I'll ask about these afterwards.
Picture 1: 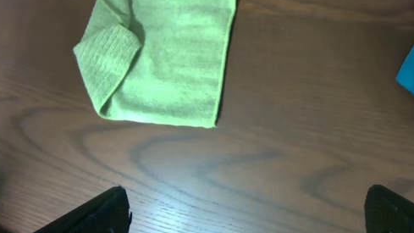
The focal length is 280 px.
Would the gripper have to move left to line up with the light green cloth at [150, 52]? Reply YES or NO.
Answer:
YES.
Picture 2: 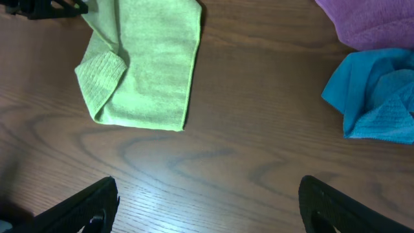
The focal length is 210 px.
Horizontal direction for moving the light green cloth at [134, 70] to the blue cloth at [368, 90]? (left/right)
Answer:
Right.
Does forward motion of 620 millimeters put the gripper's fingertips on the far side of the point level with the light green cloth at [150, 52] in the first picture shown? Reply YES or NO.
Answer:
YES.
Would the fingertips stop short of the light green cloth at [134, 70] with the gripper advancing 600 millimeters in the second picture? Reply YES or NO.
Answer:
NO.
